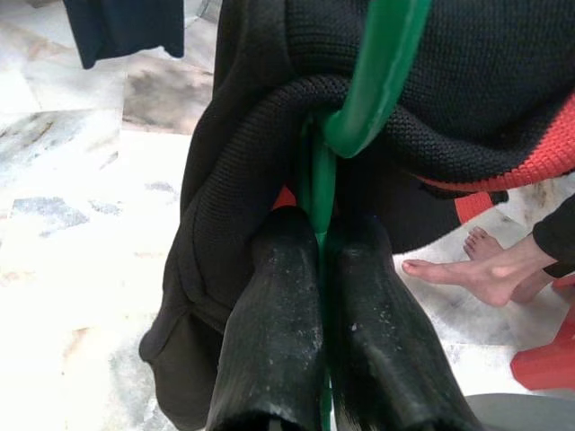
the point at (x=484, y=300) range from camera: 72.6 cm
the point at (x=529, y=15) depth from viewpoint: 6.4 cm
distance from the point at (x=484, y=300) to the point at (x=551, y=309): 33.0 cm
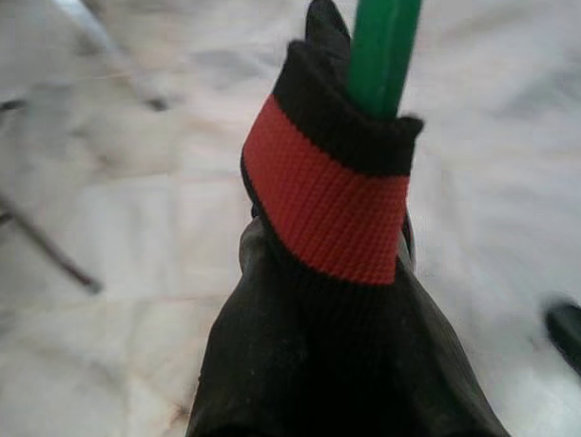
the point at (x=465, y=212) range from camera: 71.9 cm
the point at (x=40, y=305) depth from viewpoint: 83.2 cm
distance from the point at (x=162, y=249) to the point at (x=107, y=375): 27.7 cm
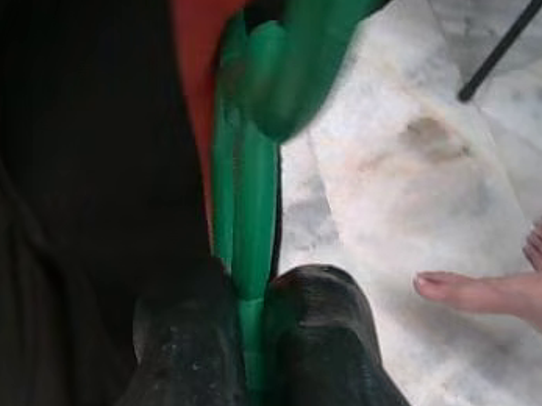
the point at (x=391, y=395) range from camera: 6.6 cm
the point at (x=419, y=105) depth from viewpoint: 113.5 cm
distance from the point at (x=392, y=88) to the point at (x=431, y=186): 20.0 cm
